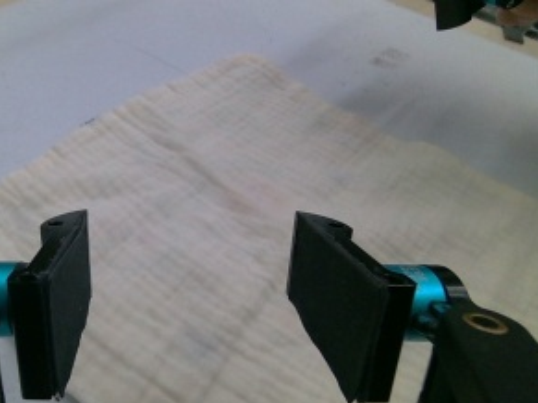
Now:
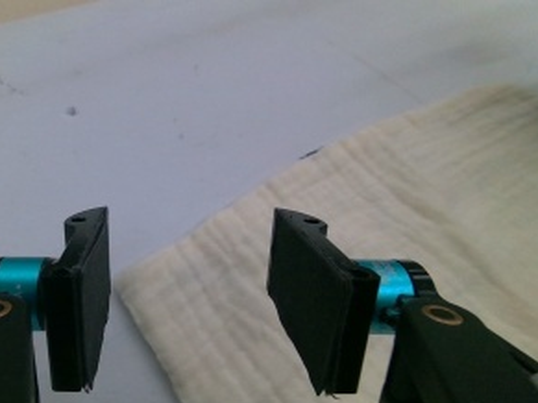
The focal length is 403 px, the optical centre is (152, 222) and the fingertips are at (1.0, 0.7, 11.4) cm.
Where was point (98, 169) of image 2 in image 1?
out of view
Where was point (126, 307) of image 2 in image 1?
out of view
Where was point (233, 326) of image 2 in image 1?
[23, 246]
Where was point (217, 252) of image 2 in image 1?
[8, 198]
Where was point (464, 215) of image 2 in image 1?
[202, 145]
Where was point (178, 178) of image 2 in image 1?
out of view
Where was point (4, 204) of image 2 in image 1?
out of view
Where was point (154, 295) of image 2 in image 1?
out of view
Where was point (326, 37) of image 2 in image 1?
[113, 36]
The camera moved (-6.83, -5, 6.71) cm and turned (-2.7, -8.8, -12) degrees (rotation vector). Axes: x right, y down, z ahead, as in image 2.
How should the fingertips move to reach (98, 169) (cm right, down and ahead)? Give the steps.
In image 1: out of view, so can't triangulate
Estimated depth ≈ 19.2 cm
Right of the camera = (x − centre x) × depth ÷ focal length = (98 − 152) × 19.2 ÷ 403 = -2.6 cm
Down from the camera = (y − centre y) × depth ÷ focal length = (169 − 222) × 19.2 ÷ 403 = -2.5 cm
Offset = (right, down, depth) − fingertips = (-2.6, -2.5, 19.2) − (1.0, 0.7, 11.4) = (-3.6, -3.2, 7.8) cm
Between the fingers? no
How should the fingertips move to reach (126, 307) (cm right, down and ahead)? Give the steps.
In image 1: out of view, so can't triangulate
Estimated depth ≈ 15.4 cm
Right of the camera = (x − centre x) × depth ÷ focal length = (126 − 152) × 15.4 ÷ 403 = -1.0 cm
Down from the camera = (y − centre y) × depth ÷ focal length = (307 − 222) × 15.4 ÷ 403 = 3.2 cm
Offset = (right, down, depth) − fingertips = (-1.0, 3.2, 15.4) − (1.0, 0.7, 11.4) = (-2.0, 2.5, 4.0) cm
Between the fingers? no
